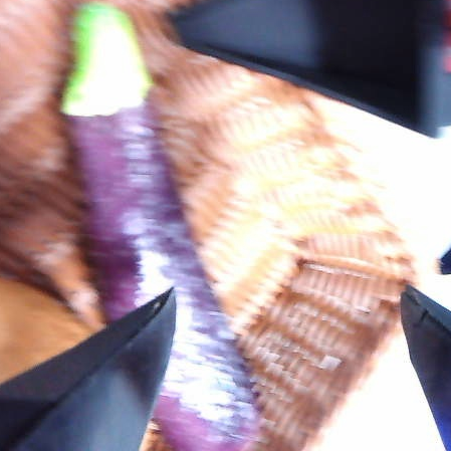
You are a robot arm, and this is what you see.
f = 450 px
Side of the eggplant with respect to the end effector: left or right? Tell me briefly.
Relative to the gripper, the eggplant is on the left.
